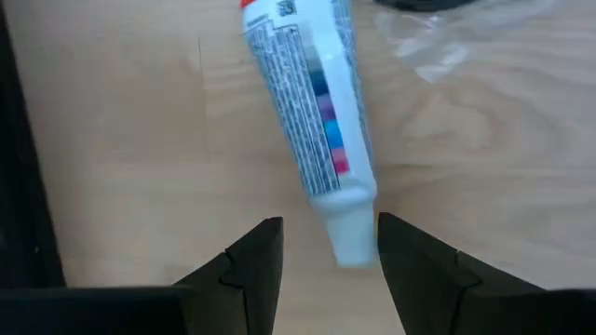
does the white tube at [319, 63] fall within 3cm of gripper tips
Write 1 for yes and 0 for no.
0
